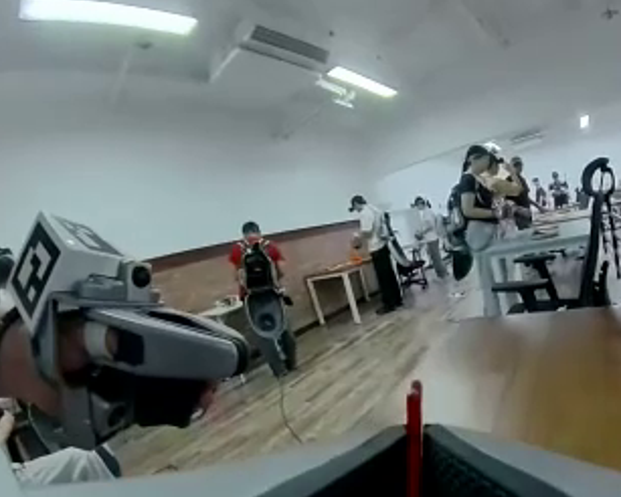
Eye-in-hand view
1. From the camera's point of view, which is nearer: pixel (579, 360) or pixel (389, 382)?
Pixel (579, 360) is in front.
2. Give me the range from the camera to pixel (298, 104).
Depth: 13.9 ft.
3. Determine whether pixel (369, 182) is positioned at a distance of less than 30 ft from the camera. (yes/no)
Yes
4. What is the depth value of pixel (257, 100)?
13.1 ft, roughly.
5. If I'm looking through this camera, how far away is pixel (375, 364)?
I'd estimate 8.2 ft.
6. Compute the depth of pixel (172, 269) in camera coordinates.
11.1 ft.
